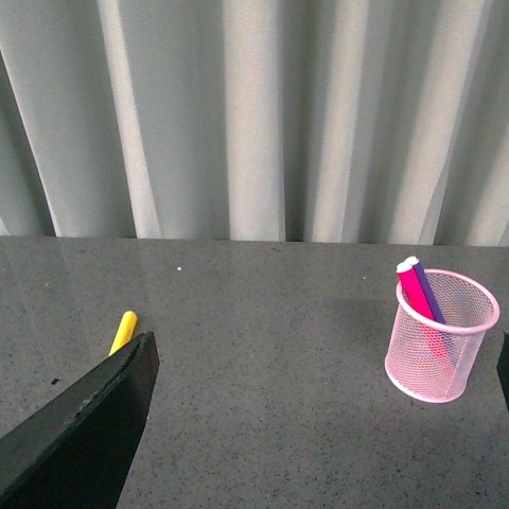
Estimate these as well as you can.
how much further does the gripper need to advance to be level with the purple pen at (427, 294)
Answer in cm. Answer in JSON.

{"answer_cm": 23.3}

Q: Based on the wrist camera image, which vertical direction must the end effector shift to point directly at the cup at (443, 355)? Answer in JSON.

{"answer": "down"}

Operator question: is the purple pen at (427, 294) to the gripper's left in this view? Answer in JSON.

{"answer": false}

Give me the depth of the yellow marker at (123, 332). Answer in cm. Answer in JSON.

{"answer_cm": 45.6}

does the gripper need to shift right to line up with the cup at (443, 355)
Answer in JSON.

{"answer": true}

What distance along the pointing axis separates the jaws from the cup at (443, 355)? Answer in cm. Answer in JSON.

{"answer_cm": 20.0}

